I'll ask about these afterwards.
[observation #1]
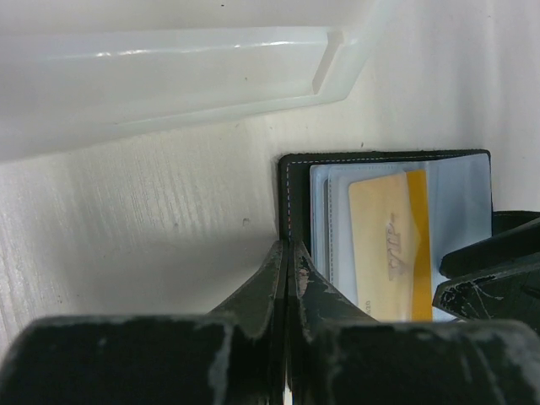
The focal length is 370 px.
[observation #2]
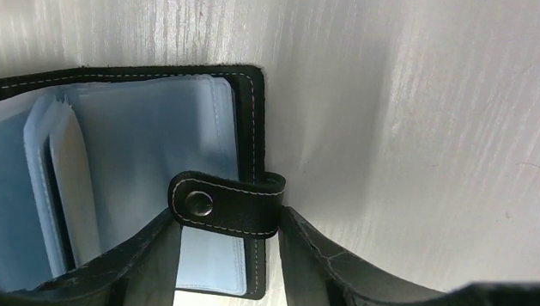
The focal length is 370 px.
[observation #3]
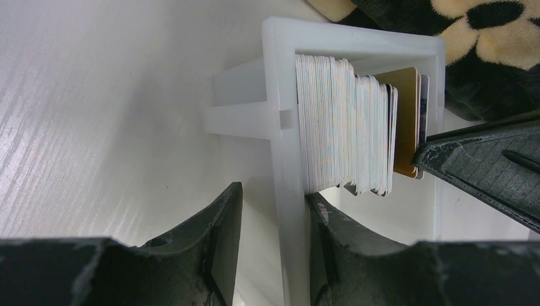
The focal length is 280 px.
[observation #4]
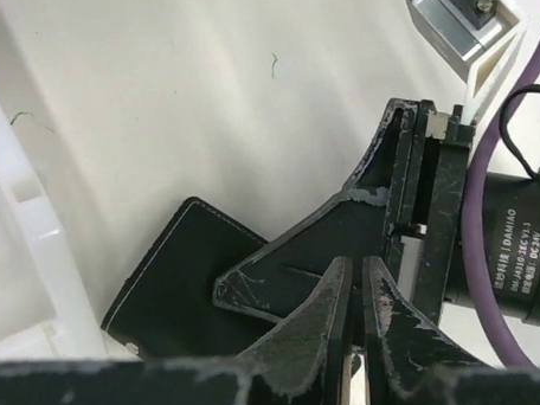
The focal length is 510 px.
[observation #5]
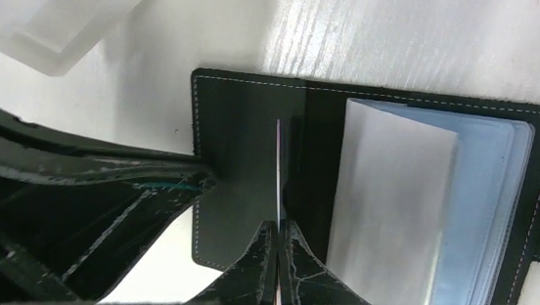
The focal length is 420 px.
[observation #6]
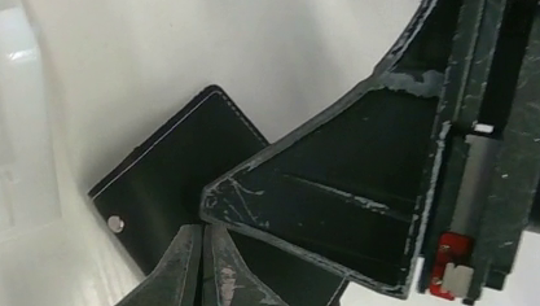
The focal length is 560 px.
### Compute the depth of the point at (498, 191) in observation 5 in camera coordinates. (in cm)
16.8 cm.

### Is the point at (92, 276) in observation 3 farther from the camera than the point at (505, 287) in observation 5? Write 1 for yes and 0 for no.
0

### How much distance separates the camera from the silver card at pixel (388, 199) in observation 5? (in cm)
18.6 cm.

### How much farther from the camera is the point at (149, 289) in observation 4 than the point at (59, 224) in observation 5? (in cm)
7.9 cm.

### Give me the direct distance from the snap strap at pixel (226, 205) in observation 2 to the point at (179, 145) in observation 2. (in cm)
3.2 cm.

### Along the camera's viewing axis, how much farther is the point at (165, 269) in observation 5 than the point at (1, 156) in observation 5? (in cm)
11.7 cm.

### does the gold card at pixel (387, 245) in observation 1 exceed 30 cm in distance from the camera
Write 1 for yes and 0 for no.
0

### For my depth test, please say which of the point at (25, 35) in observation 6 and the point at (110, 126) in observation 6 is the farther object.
The point at (110, 126) in observation 6.

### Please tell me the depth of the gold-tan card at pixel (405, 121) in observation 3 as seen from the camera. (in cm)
13.9 cm.

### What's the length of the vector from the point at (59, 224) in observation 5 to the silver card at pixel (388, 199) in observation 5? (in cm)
13.4 cm.

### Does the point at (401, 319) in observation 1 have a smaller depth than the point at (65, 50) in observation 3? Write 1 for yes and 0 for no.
0

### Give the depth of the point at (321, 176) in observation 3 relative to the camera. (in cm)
11.4 cm.

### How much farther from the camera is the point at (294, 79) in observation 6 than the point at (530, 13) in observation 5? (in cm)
12.7 cm.

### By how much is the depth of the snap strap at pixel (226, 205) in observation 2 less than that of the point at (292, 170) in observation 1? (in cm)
2.5 cm.

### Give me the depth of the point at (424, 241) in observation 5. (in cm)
18.4 cm.

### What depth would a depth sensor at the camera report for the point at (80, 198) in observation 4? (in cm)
25.2 cm.

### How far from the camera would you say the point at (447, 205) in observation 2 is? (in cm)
14.1 cm.

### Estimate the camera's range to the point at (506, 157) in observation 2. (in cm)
13.2 cm.

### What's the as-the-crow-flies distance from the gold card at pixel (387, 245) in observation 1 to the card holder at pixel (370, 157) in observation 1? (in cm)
4.3 cm.

